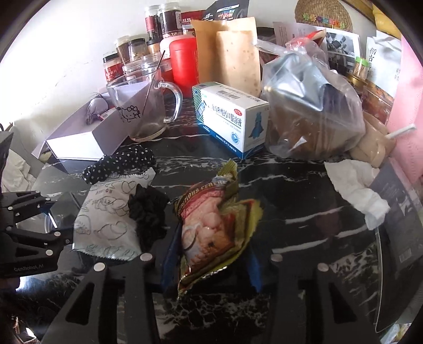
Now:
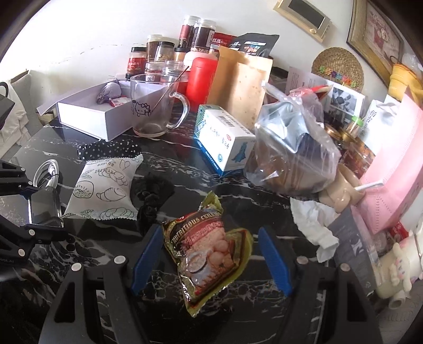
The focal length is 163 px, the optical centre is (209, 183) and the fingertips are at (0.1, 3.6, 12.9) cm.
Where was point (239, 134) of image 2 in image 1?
[248, 104]
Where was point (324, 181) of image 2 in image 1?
[356, 136]
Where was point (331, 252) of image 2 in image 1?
[380, 217]
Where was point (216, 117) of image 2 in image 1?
[215, 93]
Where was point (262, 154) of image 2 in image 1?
[282, 121]
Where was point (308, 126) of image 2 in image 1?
[325, 75]
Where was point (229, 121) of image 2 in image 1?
[232, 93]
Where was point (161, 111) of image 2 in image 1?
[152, 108]
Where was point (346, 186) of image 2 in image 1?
[377, 136]
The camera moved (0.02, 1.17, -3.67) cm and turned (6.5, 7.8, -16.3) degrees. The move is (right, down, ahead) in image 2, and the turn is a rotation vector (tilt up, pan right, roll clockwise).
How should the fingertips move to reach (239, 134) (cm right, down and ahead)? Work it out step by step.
In image 1: (248, 104)
Lens distortion: too large to triangulate
Estimated depth ~ 20.9 cm
Right of the camera ~ 4.0 cm
Down from the camera ~ -6.6 cm
Offset = (right, down, depth) - fingertips = (4.0, -6.6, 20.9) - (0.1, 3.6, 12.9) = (3.9, -10.2, 8.0) cm
Is that point where the fingertips would close? no
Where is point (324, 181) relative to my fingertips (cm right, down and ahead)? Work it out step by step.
In image 1: (356, 136)
Lens distortion: too large to triangulate
Estimated depth ~ 20.0 cm
Right of the camera ~ 17.2 cm
Down from the camera ~ -0.2 cm
Offset = (right, down, depth) - fingertips = (17.2, -0.2, 20.0) - (0.1, 3.6, 12.9) = (17.1, -3.8, 7.1) cm
Is that point where the fingertips would close? no
